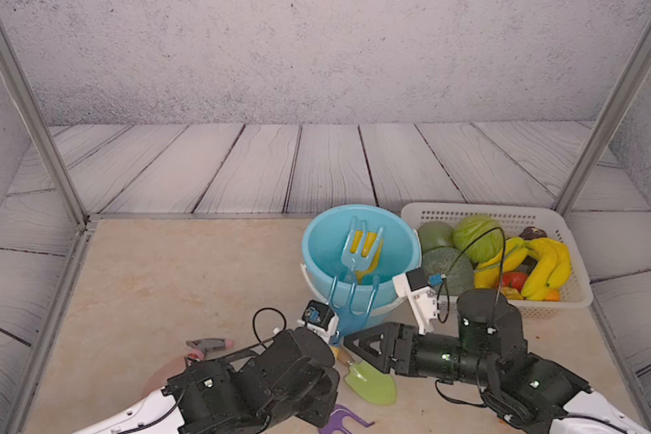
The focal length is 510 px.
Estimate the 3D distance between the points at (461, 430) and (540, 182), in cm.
64.9
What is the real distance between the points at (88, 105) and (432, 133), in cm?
73.0
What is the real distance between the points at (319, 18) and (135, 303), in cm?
67.5
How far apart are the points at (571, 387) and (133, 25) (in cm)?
89.9
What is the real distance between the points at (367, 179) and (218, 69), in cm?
42.0
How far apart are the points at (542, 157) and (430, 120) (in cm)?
29.6
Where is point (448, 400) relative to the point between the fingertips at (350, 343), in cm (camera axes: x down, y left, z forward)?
6.3, -12.1, -6.0
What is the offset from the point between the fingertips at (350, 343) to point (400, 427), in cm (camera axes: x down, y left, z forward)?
18.0, -10.8, 17.5
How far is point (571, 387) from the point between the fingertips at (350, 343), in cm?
28.1
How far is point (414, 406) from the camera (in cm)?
91.9
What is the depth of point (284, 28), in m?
0.927
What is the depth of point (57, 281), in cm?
116.6
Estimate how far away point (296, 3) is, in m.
0.896
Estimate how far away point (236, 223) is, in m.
1.234
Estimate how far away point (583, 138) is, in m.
1.100
